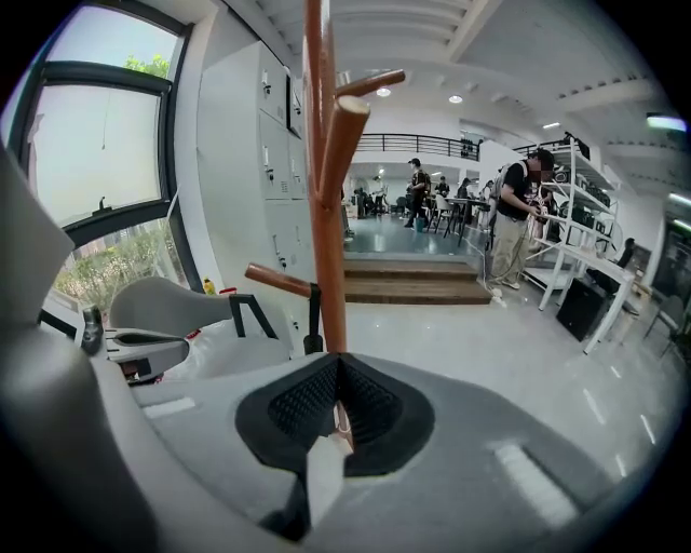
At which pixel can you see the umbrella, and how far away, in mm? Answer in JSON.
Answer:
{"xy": [313, 337], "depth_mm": 222}

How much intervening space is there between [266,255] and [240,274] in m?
0.24

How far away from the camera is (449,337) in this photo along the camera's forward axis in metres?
1.05

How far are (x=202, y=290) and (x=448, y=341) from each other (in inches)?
71.14

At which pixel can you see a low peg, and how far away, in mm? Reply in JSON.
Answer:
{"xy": [283, 281], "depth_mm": 170}

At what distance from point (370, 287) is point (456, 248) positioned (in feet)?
4.97

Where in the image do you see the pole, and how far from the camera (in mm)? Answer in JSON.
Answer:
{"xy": [324, 216], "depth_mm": 150}

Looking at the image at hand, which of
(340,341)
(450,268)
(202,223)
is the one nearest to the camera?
(340,341)

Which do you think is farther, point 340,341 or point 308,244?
point 308,244

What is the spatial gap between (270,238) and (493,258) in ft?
8.65

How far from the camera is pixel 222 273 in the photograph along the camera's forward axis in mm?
858

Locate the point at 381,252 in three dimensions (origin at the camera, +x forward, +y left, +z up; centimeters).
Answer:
(199.9, -46.6, 28.1)

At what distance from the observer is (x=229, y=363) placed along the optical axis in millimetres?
487

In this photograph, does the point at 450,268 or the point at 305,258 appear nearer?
the point at 305,258

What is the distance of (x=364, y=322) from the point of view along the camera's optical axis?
4.191 ft

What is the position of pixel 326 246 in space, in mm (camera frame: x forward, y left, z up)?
(163, 18, 28)

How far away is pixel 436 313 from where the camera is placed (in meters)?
1.31

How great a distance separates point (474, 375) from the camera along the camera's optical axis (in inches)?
29.65

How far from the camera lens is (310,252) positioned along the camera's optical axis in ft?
4.25

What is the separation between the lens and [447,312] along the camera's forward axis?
1.30 metres
